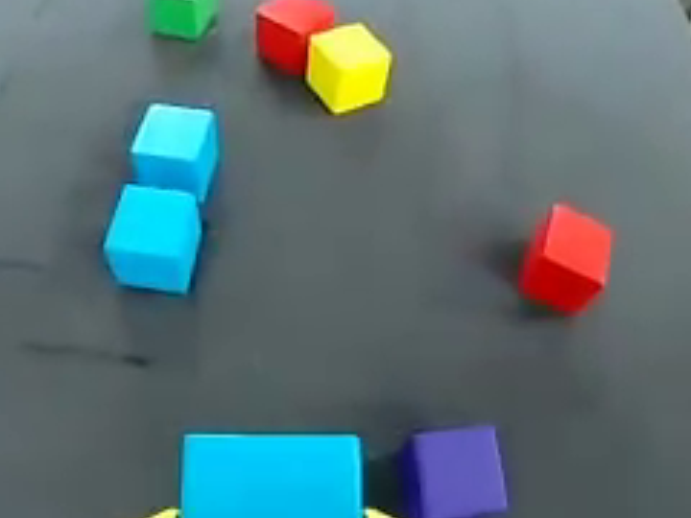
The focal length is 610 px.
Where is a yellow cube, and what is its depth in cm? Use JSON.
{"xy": [346, 61], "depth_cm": 27.3}
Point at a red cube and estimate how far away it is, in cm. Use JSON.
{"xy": [571, 248], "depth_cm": 22.8}
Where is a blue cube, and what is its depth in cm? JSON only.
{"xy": [272, 505], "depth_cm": 9.7}
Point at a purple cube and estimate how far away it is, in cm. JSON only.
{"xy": [450, 464], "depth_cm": 18.7}
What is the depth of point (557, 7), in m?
0.36
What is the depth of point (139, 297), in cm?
24.8
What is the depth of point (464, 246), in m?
0.26
